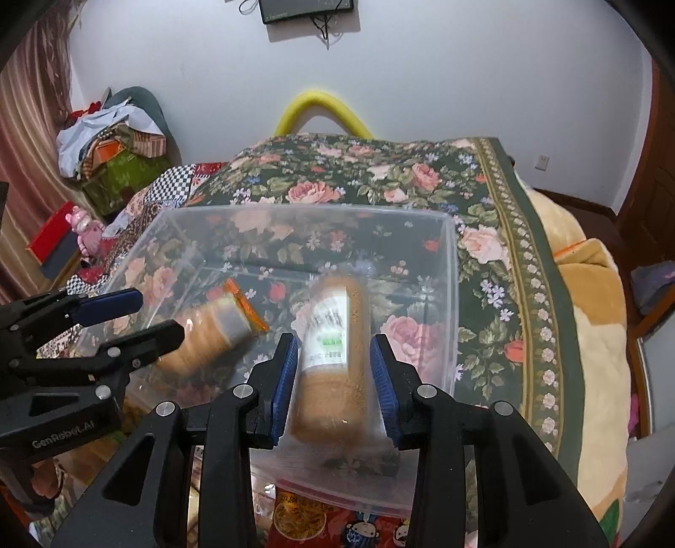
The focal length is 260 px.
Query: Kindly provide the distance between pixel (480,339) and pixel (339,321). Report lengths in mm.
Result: Just about 119mm.
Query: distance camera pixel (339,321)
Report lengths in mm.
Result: Roughly 122mm.
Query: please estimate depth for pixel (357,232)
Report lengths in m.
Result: About 0.18m.
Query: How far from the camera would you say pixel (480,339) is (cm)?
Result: Looks like 17cm.
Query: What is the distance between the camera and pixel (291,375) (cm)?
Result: Around 10cm.
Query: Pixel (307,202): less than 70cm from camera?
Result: Yes.
